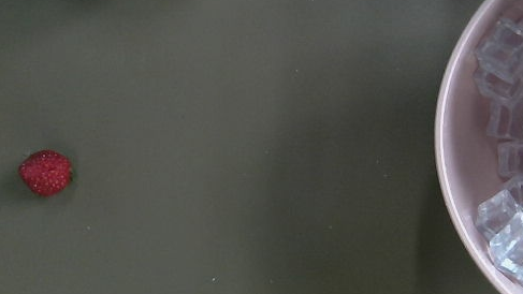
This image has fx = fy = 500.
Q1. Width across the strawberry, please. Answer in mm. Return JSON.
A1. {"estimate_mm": 32}

